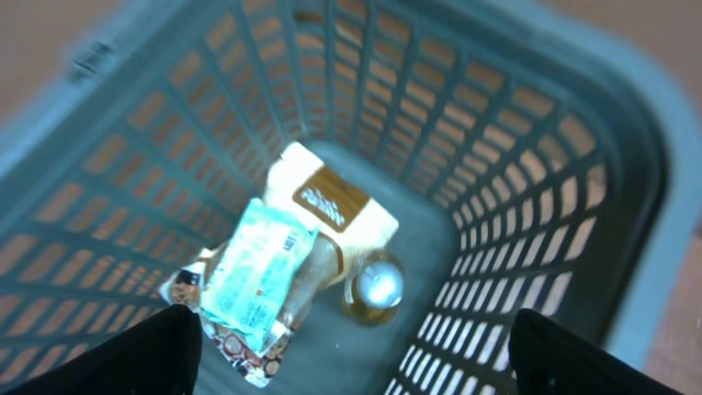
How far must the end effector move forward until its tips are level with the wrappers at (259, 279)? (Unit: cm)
20.1
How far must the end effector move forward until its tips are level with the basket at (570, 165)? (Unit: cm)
14.5
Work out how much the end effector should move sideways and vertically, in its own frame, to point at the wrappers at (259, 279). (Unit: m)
0.089 left and 0.147 down
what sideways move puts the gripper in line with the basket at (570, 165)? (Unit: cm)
14.2 right
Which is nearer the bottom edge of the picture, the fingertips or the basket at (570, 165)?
the fingertips
